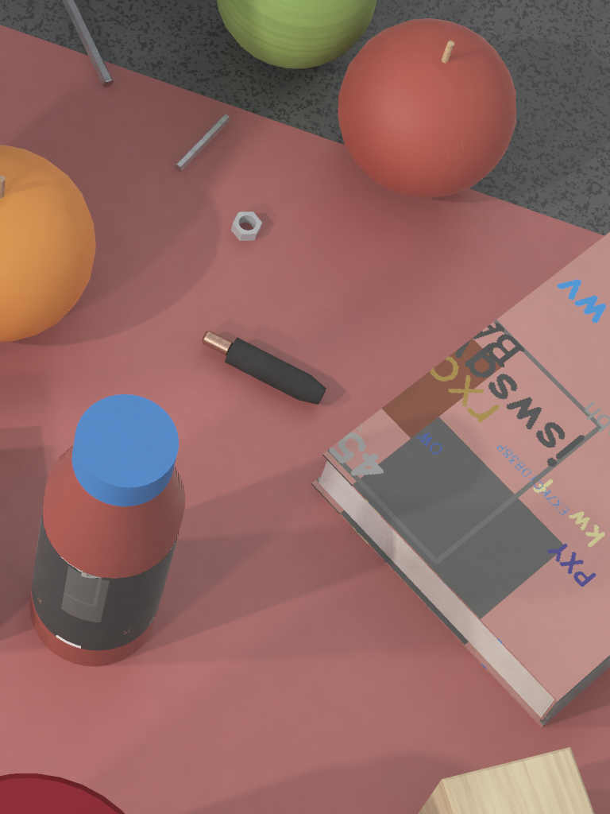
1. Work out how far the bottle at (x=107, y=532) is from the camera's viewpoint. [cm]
66.3 cm
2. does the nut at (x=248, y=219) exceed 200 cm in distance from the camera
No
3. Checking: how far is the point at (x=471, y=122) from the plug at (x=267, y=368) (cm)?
11.6 cm
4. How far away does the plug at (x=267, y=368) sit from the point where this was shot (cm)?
80.1 cm
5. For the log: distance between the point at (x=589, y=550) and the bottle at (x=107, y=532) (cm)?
19.0 cm
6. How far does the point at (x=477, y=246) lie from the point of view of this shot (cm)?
85.0 cm
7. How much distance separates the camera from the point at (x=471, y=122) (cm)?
81.0 cm
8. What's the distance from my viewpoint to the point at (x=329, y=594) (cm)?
77.5 cm
